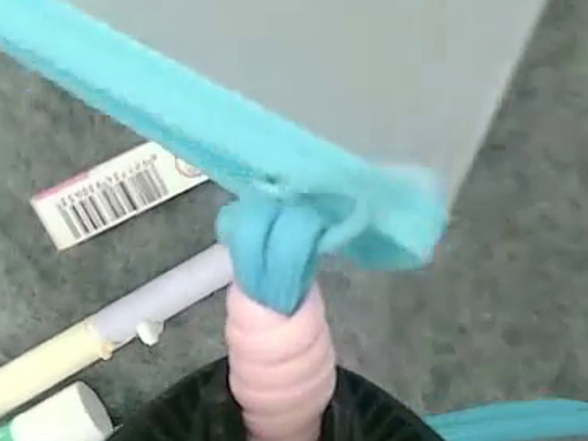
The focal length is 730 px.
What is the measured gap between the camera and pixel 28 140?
20.8 cm

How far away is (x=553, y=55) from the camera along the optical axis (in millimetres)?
232

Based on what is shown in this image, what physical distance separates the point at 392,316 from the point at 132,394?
0.09 m

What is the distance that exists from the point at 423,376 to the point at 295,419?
0.13 m

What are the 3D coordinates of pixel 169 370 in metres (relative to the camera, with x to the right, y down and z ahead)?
(-0.039, 0.047, 0.228)

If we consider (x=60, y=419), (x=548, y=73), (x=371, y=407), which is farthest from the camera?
(x=548, y=73)

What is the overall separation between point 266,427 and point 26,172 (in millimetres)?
122

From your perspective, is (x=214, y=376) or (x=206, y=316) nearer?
(x=214, y=376)

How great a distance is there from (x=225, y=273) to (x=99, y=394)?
55 millimetres

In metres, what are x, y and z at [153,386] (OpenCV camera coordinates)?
(-0.044, 0.052, 0.228)

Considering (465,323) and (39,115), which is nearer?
(39,115)

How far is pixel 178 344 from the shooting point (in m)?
0.23

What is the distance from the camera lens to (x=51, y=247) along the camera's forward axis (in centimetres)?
21.4

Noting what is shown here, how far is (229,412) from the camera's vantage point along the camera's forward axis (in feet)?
0.39

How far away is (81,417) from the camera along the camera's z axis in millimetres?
208

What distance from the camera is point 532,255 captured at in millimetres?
245

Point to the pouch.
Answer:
(285,12)

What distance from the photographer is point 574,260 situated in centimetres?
24.8
